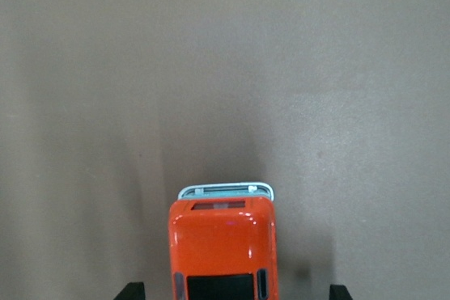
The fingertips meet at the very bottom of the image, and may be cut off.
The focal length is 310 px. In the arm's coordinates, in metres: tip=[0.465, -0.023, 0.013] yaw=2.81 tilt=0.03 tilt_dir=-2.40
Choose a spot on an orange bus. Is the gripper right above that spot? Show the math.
Orange bus: at (222, 224)
Spot straight below the gripper: (240, 293)
Offset right in the picture ≈ -0.004 m
Offset up in the picture ≈ 0.046 m
Picture right, in the arm's axes = (cos(yaw), sin(yaw)) = (cos(2.81), sin(2.81)) = (-0.946, 0.326)
Picture up, in the arm's axes = (-sin(yaw), cos(yaw)) = (-0.326, -0.946)
Move = offset right × picture right + offset up × picture up = -0.004 × (-0.946, 0.326) + 0.046 × (-0.326, -0.946) = (-0.011, -0.045) m
New position = tip + move = (0.465, -0.023) + (-0.011, -0.045) = (0.454, -0.068) m
Distance to move = √((-0.011)² + (-0.045)²) = 0.046 m
Lined up (within 0.02 m)? 0.046 ≥ 0.02, so no
